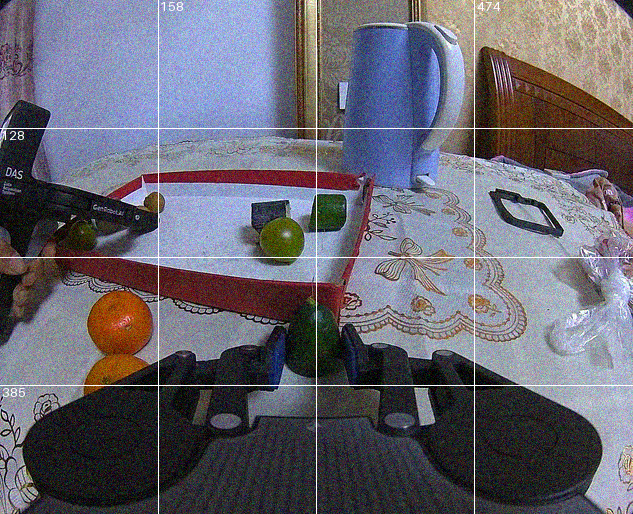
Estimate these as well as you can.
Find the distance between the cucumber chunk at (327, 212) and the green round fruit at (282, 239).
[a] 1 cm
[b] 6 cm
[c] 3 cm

[b]

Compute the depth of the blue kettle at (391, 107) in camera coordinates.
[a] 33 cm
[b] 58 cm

[a]

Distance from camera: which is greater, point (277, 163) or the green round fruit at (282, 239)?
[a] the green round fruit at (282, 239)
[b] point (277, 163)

[b]

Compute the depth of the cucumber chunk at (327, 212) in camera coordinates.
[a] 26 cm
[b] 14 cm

[a]

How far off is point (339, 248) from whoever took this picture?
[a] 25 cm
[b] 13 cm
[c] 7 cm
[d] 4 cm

[a]

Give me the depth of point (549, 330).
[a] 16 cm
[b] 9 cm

[a]

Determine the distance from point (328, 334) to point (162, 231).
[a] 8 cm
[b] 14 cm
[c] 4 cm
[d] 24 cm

[d]

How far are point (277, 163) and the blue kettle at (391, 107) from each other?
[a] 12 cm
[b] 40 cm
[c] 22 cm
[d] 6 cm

[c]

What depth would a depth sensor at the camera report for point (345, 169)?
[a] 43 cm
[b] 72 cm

[a]

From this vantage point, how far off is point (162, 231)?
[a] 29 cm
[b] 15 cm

[a]

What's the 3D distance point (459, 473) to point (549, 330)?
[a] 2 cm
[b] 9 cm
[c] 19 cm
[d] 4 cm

[c]

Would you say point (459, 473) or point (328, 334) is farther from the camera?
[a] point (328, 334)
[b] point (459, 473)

[a]

